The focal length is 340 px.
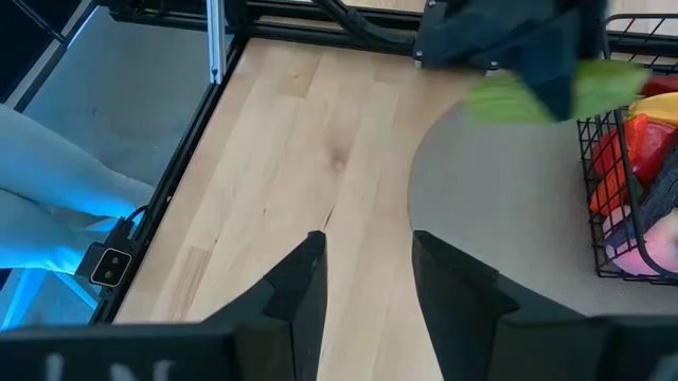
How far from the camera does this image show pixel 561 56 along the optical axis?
0.692 ft

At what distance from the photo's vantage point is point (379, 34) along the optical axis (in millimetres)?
522

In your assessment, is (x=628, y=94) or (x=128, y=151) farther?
(x=128, y=151)

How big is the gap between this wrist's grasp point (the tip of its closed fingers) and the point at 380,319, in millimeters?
315

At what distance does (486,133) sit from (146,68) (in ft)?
5.513

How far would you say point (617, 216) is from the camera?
359mm

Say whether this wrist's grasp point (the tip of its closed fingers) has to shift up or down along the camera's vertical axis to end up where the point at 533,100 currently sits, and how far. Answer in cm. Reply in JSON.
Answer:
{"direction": "up", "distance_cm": 8.3}

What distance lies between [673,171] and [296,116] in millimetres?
440

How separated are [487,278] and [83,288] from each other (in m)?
1.395

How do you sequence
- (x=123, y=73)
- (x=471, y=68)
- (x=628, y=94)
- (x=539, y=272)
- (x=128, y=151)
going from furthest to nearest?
(x=123, y=73) > (x=128, y=151) > (x=471, y=68) > (x=539, y=272) > (x=628, y=94)

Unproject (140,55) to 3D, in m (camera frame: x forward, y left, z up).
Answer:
(1.655, 0.973, 0.667)

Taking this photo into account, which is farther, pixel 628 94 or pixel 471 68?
pixel 471 68

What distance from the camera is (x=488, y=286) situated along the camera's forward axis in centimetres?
6.9

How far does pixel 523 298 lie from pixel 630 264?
1.237ft

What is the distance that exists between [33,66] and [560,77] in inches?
72.90

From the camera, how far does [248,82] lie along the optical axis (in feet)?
1.849

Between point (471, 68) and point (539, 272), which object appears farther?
point (471, 68)

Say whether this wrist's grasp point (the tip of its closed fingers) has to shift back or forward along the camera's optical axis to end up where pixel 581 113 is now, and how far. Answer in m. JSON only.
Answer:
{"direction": "forward", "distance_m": 0.124}

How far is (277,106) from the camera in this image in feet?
1.758

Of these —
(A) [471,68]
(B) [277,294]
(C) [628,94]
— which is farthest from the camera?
(A) [471,68]

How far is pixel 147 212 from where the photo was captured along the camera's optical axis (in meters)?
0.480

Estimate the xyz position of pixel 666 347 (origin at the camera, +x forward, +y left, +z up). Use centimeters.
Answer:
(3.4, -3.3, -1.6)

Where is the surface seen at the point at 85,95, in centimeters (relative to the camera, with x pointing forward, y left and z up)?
(159.3, 119.8, 45.3)

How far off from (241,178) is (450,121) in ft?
1.021

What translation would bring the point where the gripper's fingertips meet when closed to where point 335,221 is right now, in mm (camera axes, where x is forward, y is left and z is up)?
(339, 15, -21)

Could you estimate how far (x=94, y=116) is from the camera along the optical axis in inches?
60.46

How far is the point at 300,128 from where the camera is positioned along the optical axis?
0.513 meters
